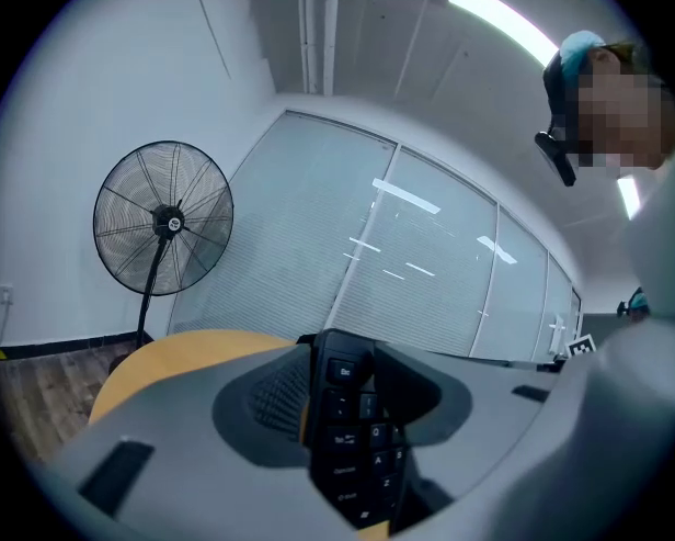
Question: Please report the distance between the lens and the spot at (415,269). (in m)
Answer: The depth is 1.008 m.

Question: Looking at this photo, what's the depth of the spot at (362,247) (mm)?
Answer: Around 999 mm.

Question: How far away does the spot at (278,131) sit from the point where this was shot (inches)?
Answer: Its depth is about 42.1 in.

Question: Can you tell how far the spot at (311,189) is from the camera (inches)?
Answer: About 40.4 in.

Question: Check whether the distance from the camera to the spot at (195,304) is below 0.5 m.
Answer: Nope

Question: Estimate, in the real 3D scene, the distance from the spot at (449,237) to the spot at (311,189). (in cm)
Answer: I'd say 103.8 cm.

